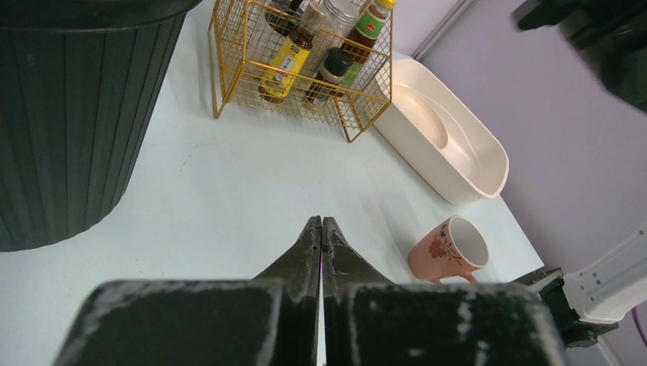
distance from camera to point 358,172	23.2 inches
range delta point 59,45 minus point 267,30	-13.1 inches
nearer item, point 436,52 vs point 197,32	point 197,32
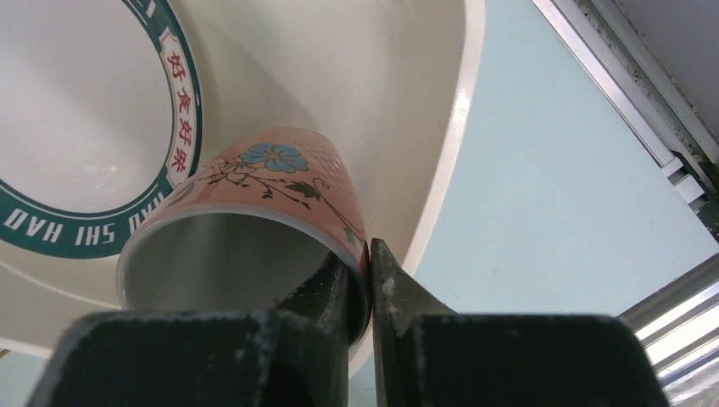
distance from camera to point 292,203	4.2 inches
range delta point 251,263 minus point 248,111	-2.6 inches
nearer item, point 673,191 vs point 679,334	point 673,191
